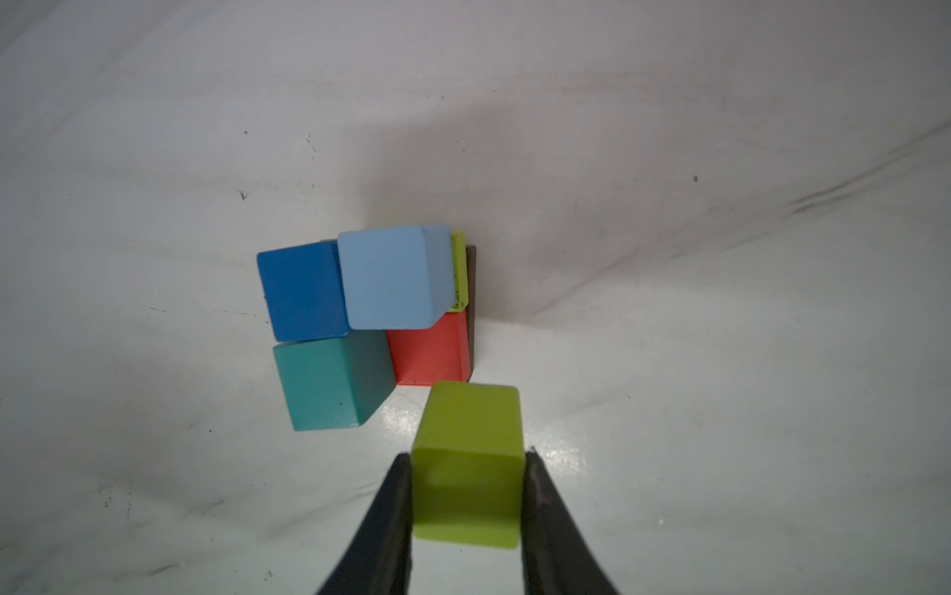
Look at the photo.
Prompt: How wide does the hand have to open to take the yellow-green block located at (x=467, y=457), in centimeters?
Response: Something like 2.9 cm.

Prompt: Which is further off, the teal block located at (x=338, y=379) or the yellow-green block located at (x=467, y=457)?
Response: I think the teal block.

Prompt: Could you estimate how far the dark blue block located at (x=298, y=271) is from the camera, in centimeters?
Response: Maybe 11.0 cm.

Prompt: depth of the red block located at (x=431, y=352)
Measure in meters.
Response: Estimated at 0.136 m.

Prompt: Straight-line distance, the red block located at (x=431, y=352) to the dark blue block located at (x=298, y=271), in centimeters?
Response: Around 5.7 cm, point to point.

